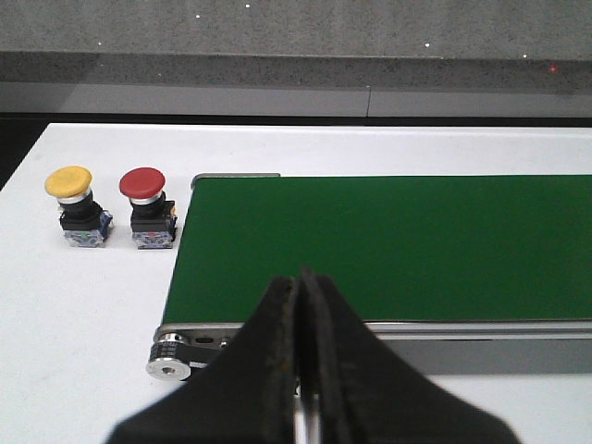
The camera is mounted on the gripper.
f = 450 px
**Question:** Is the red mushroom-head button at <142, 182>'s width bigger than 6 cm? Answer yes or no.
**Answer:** No.

